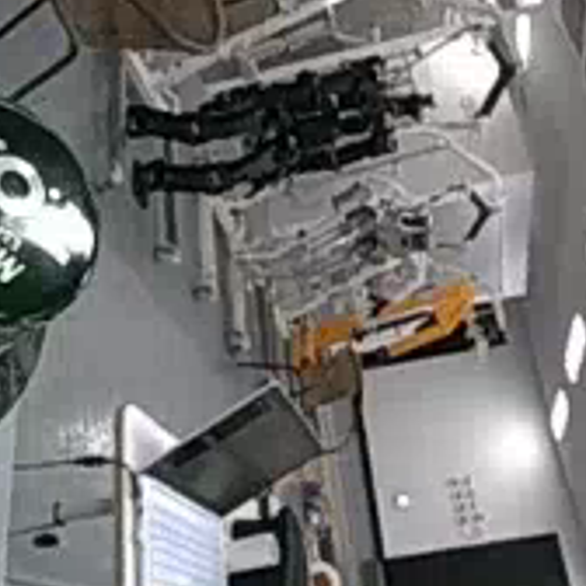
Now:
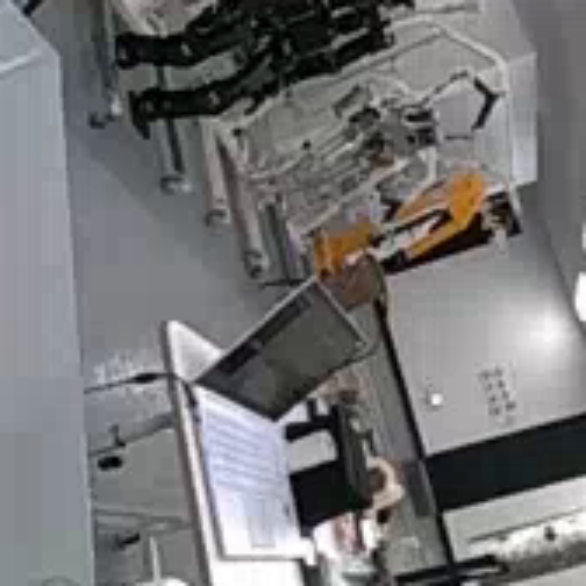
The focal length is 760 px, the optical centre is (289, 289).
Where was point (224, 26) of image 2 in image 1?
[235, 114]
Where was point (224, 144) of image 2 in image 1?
[221, 222]
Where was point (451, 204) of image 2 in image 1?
[438, 308]
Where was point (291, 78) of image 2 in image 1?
[293, 170]
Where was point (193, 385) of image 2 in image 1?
[140, 475]
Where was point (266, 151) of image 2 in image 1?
[261, 235]
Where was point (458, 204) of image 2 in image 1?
[445, 309]
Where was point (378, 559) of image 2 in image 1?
out of view
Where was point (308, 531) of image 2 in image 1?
out of view
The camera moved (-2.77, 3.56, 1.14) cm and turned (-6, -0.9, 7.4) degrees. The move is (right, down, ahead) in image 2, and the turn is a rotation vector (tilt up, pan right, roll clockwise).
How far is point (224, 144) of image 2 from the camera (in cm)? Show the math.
Match in image 1: (221, 222)
Lens distortion: small
Corrected for the turn = (221, 222) rotated by (6, 0.9, -7.4) degrees = (219, 150)
Shift in y = 150 - 144 = 6 px, too small to triangulate
Depth by eye ≈ 452.7 cm
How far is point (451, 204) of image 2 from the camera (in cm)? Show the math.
Match in image 1: (438, 308)
Lens distortion: small
Corrected for the turn = (438, 308) rotated by (6, 0.9, -7.4) degrees = (447, 208)
Shift in x = 447 - 451 = -4 px, too small to triangulate
Depth by eye ≈ 613.9 cm
